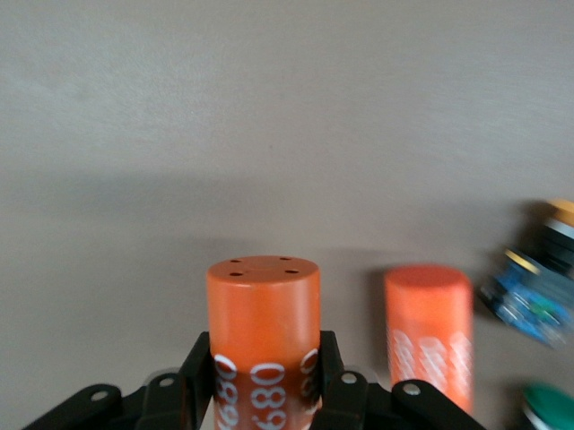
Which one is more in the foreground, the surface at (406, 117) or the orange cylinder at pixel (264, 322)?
The orange cylinder at pixel (264, 322), by the look of it.
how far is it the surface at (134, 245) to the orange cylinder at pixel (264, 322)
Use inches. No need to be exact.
Best guess: 6 in.
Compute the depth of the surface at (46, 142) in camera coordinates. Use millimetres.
230 mm.
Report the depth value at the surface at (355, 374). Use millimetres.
Looks like 117 mm.
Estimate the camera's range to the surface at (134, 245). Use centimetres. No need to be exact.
Roughly 24 cm.
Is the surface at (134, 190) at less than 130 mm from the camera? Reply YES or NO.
NO
